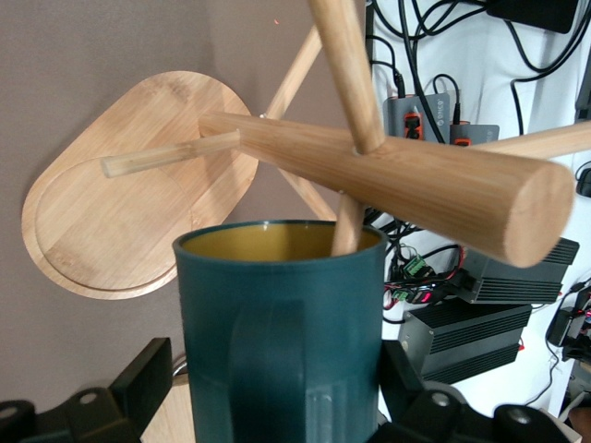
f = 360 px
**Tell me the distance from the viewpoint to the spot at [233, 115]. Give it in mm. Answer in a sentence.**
Looking through the camera, the spot at [233, 115] is about 249 millimetres away.

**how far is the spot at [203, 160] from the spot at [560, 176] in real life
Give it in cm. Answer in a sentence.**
The distance of the spot at [560, 176] from the spot at [203, 160] is about 28.4 centimetres.

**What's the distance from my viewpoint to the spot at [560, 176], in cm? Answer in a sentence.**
The range from the camera to the spot at [560, 176] is 7.6 centimetres.

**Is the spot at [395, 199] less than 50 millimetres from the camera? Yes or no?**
no

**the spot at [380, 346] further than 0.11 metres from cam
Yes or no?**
yes

